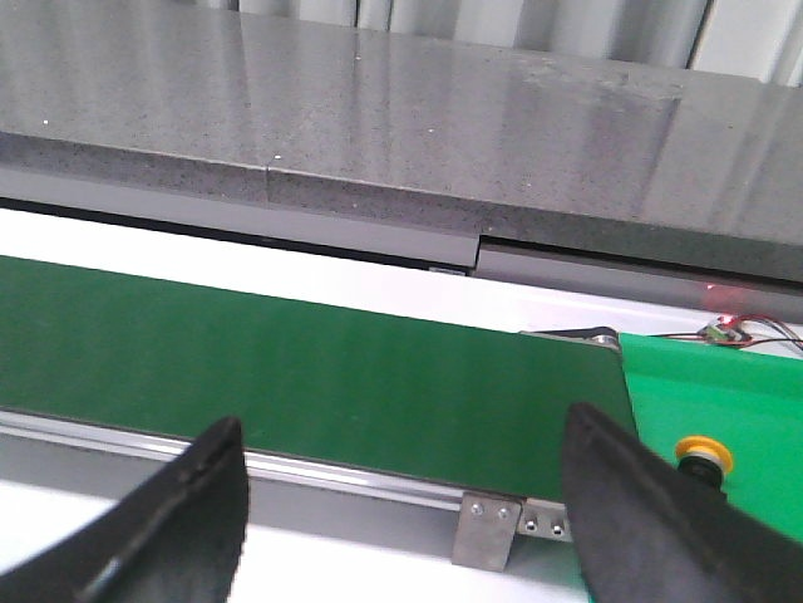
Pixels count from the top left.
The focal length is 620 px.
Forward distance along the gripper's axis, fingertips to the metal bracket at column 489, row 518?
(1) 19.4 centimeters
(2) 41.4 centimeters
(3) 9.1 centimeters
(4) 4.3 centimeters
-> (1)
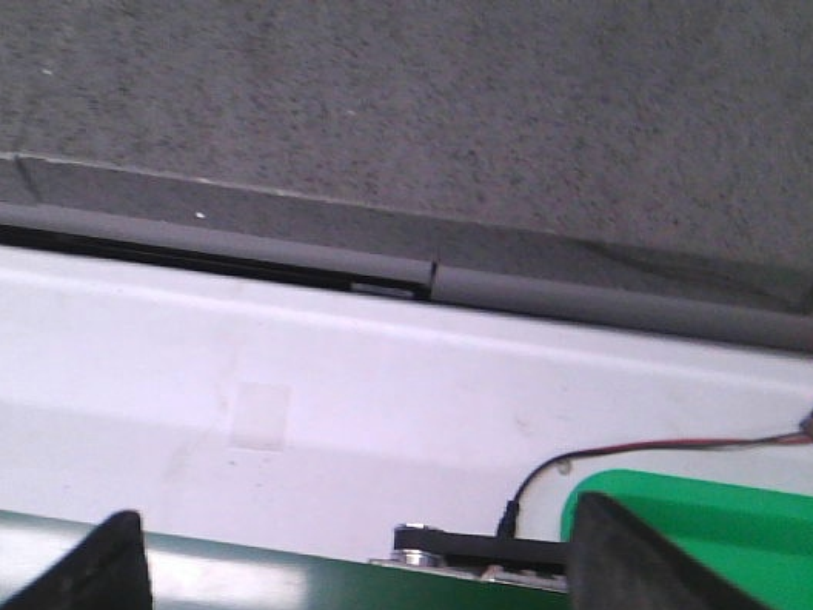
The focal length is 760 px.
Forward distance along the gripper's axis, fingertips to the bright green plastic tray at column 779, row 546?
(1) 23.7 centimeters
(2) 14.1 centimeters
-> (1)
